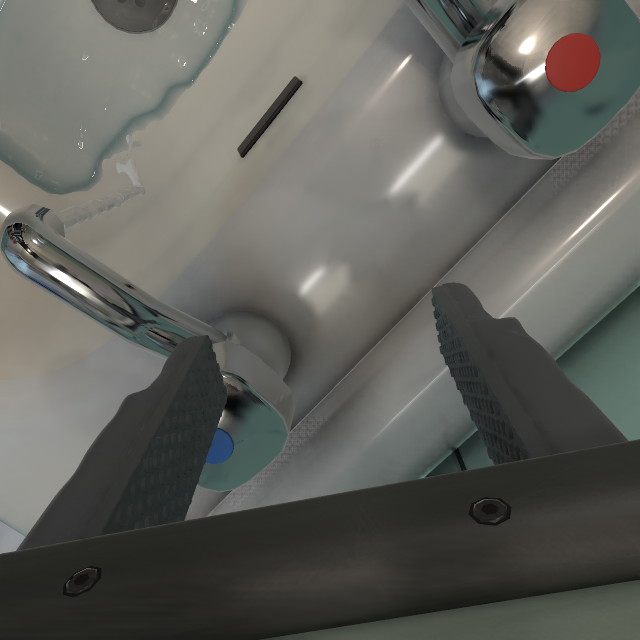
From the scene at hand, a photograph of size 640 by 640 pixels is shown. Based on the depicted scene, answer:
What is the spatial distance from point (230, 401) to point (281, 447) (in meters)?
0.029

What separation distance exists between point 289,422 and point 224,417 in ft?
0.095

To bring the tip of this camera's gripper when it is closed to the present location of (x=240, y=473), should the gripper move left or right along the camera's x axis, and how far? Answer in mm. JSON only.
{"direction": "left", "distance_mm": 33}

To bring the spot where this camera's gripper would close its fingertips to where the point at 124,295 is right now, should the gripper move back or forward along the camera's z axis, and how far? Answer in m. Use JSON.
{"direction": "forward", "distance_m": 0.047}

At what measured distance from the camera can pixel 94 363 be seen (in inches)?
11.93

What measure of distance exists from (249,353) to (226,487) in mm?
54

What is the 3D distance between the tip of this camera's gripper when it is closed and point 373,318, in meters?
0.104

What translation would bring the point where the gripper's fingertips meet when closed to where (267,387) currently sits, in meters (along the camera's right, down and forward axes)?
(-0.023, 0.019, 0.037)

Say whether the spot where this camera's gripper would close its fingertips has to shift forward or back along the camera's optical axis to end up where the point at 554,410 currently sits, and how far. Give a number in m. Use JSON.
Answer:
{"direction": "back", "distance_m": 0.086}

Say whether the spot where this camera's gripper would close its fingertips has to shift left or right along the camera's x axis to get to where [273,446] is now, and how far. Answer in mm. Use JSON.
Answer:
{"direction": "left", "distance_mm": 20}

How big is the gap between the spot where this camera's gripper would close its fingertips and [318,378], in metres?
0.115

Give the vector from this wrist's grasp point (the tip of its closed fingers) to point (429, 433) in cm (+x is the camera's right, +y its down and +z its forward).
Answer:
(4.7, 4.2, 6.4)

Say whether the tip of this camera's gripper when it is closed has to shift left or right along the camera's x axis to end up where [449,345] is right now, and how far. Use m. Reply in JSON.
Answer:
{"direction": "right", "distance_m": 0.035}

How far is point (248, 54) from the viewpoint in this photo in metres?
0.350

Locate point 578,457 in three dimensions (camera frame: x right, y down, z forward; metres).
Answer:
(0.032, 0.017, 0.071)

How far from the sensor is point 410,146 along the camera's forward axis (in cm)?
25.8

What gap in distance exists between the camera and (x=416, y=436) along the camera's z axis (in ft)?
0.820

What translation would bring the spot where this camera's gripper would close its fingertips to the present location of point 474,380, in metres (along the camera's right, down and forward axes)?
(0.034, 0.006, -0.055)

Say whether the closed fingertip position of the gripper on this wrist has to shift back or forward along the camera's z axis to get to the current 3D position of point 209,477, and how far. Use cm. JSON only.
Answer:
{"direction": "forward", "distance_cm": 3.4}

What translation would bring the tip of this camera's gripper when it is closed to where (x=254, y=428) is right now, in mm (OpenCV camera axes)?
(-27, 33, 27)
